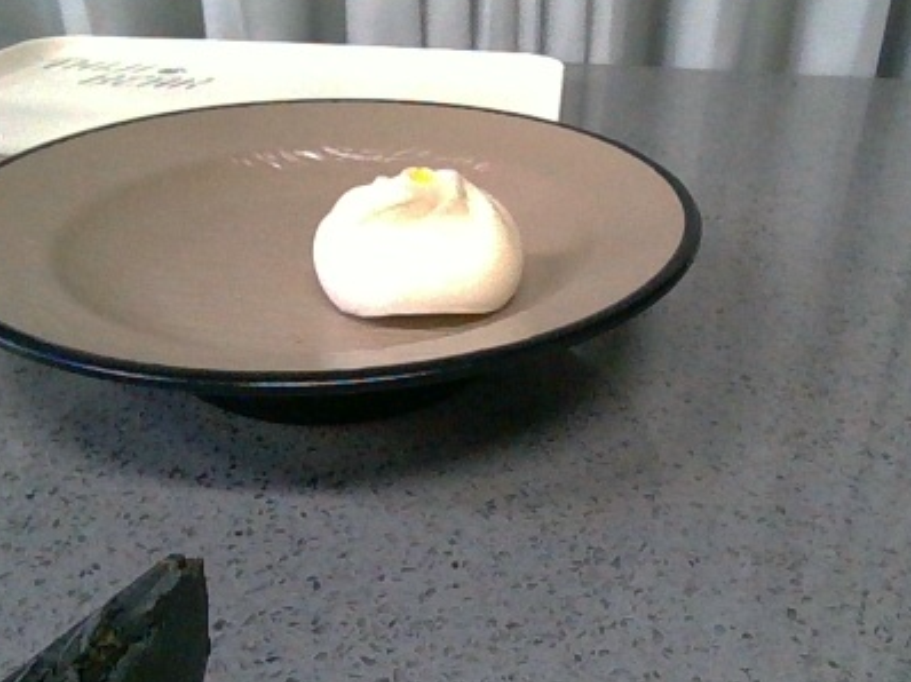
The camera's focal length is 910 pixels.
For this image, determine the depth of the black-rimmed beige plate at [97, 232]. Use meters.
The estimated depth of the black-rimmed beige plate at [97, 232] from the camera is 0.290 meters.

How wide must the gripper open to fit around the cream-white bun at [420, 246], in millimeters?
Edge to edge, the cream-white bun at [420, 246] spans 42 millimeters.

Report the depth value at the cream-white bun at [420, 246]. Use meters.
Relative to the camera, the cream-white bun at [420, 246] sits at a depth of 0.245 meters.

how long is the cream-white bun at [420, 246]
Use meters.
From one end to the other, the cream-white bun at [420, 246] is roughly 0.059 meters.

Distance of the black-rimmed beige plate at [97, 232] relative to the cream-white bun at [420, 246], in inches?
The cream-white bun at [420, 246] and the black-rimmed beige plate at [97, 232] sit about 4.6 inches from each other.

